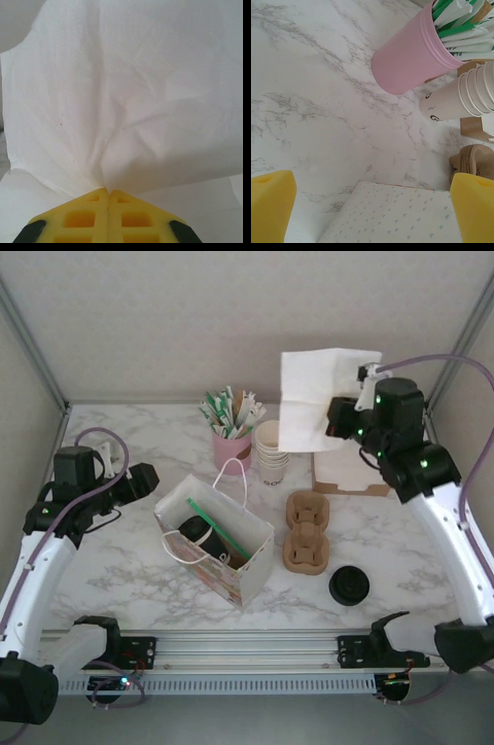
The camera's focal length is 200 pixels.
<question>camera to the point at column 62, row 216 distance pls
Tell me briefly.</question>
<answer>I'd say 66 mm.</answer>
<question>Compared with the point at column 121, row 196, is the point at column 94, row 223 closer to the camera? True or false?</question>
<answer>True.</answer>
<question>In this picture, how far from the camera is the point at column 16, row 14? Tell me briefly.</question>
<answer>Looks like 434 mm.</answer>
